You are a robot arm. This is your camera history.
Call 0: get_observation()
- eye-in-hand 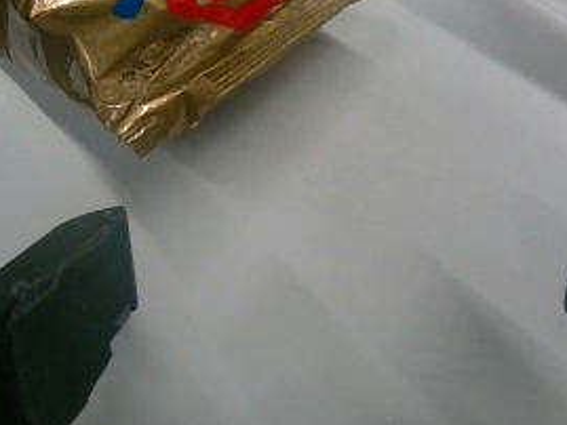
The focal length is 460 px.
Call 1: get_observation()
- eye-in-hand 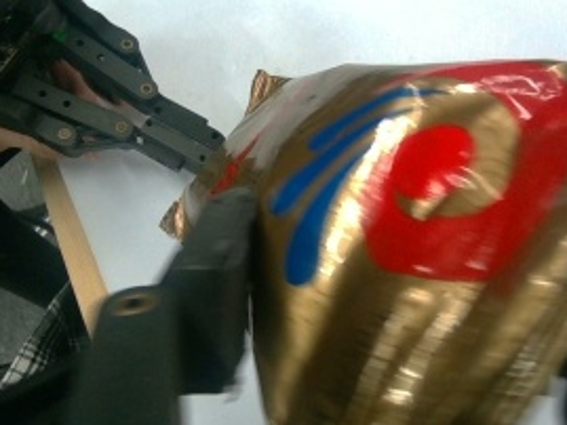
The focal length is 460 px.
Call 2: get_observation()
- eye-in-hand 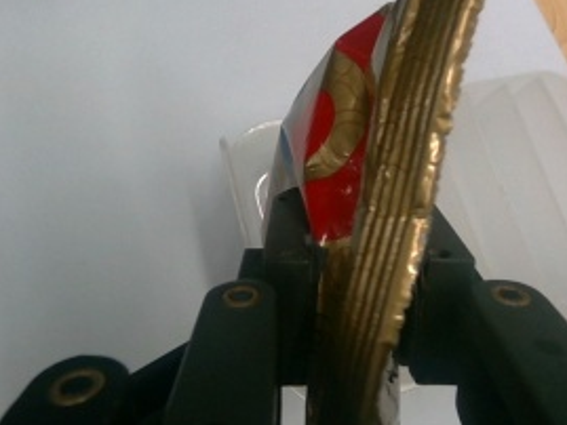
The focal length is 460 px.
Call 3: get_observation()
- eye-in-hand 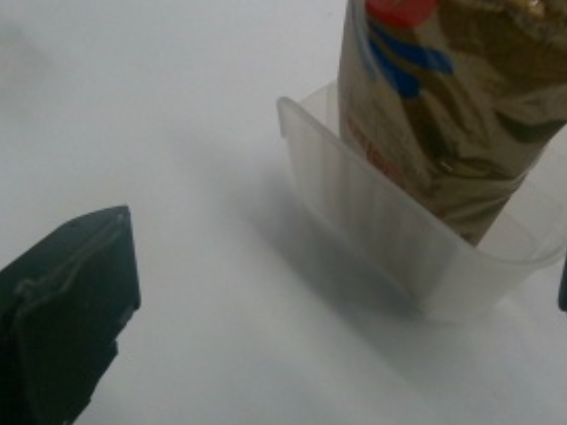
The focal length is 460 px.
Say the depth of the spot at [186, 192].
11 inches
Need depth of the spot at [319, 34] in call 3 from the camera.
14 inches
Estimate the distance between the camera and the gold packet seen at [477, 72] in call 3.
5 inches
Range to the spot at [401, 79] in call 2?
3 inches
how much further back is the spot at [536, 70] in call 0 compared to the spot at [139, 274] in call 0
1 inch
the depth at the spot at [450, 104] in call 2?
3 inches
